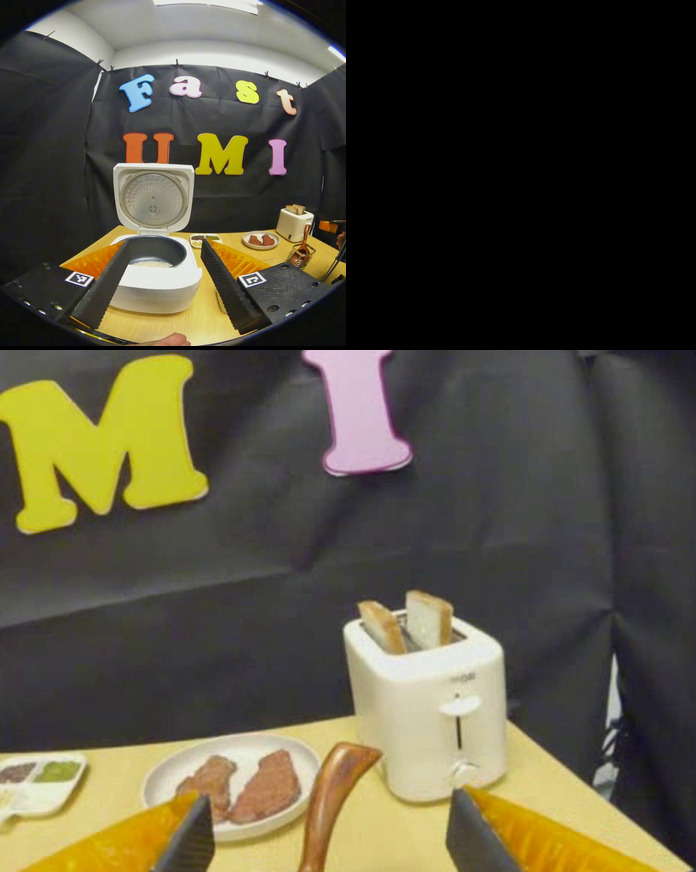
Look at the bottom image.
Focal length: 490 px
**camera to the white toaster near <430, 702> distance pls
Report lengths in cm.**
I'd estimate 39.4 centimetres.

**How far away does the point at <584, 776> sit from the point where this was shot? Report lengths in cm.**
Estimated at 97.7 centimetres.

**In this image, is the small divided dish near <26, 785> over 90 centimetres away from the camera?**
no

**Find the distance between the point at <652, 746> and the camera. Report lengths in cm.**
Somewhere near 79.6 centimetres.

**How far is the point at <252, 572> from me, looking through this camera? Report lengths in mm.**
It's roughly 821 millimetres from the lens.

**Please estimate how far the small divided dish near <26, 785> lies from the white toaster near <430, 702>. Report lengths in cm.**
About 53.0 centimetres.

